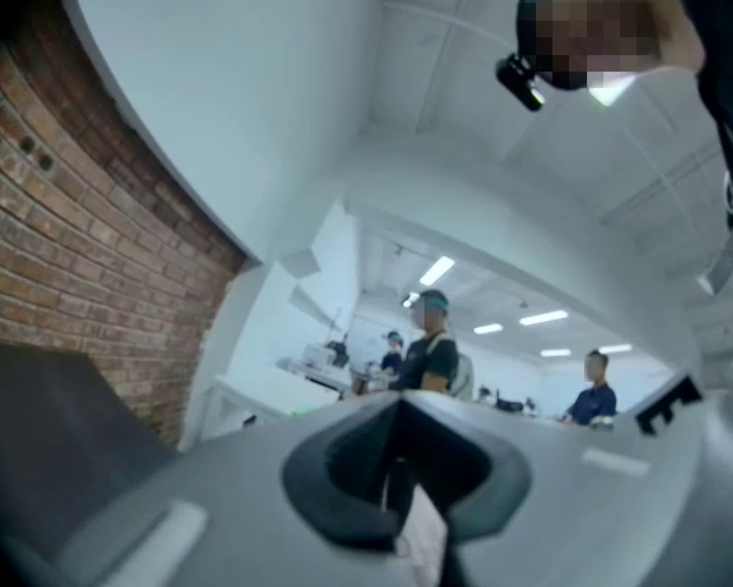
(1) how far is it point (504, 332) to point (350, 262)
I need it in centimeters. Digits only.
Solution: 448.6
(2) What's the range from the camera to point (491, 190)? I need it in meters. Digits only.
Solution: 1.523
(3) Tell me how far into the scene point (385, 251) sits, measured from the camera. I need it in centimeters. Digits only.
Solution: 387.2
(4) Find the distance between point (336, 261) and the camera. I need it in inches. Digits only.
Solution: 103.5
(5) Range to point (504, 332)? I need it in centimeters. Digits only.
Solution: 478.7
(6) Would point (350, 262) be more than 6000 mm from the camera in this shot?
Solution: no
